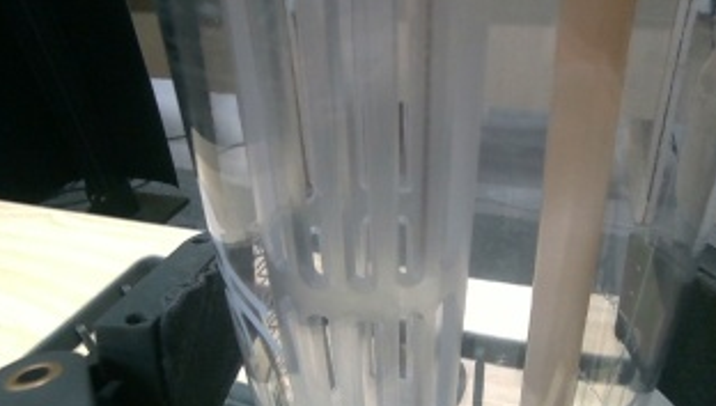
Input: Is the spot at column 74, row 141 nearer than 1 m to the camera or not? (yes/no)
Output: no
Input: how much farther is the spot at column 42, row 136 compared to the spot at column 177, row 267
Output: 1.181 m behind.
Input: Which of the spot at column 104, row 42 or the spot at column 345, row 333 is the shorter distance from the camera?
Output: the spot at column 345, row 333
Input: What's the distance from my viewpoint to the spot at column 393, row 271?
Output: Maybe 0.067 m.
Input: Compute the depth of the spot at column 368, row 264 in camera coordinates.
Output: Looks like 0.067 m.
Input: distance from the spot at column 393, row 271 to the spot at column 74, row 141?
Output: ~1.463 m
